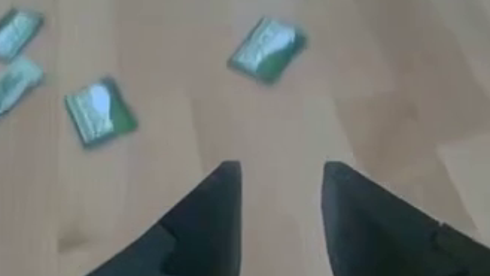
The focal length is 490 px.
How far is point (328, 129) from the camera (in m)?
0.310
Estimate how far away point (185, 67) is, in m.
0.357
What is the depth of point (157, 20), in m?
0.389
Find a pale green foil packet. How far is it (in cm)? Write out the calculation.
Pixel: (100, 111)
Edge pixels: (75, 125), (124, 101)
Size in the image = √((124 - 75)² + (125 - 101)²) = 55 px
True size ≈ 3.8 cm
Distance from the camera = focal length · true size / size in the image = 490 · 3.8 / 55 = 33.9 cm
